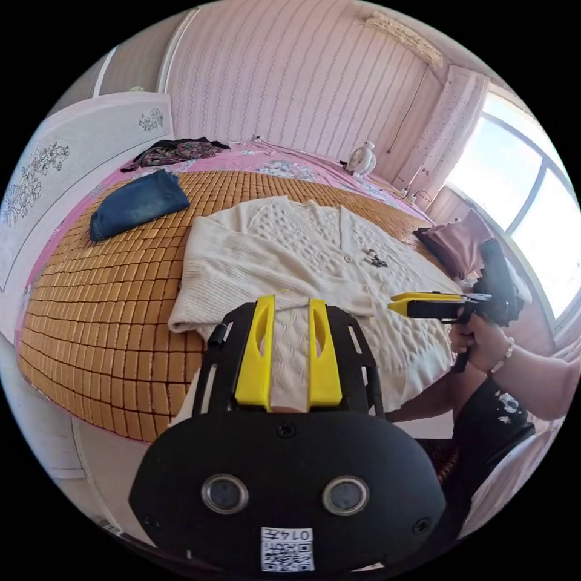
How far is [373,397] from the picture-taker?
0.060 meters

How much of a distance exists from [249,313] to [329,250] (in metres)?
0.286

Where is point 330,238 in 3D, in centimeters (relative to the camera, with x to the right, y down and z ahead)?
(8.9, -13.9, 39.3)

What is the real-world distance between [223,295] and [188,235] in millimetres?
177

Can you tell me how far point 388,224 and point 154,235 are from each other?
2.511ft

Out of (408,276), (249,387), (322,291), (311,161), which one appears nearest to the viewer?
(249,387)

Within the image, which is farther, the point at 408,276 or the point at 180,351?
the point at 408,276

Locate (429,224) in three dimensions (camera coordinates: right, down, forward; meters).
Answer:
(0.954, -0.501, 0.904)

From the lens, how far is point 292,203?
0.455m

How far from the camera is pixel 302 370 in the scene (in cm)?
19.4

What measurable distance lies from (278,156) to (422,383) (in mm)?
1298

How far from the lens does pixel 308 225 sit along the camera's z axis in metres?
0.398

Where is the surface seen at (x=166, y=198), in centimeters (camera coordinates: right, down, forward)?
(-30.8, -23.7, 30.6)

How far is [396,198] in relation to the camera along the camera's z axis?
3.303ft

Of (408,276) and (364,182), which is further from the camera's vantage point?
(364,182)

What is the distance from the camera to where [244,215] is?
0.349m

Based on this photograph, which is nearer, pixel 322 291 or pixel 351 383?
pixel 351 383

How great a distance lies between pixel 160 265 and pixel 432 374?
0.525m

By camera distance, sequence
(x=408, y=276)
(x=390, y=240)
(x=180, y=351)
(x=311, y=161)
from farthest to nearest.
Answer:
(x=311, y=161) → (x=390, y=240) → (x=408, y=276) → (x=180, y=351)

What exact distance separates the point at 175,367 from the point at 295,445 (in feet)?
0.636

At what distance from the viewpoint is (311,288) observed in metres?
0.273

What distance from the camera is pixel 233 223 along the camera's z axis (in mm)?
328

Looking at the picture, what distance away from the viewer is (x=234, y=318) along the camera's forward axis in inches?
3.79
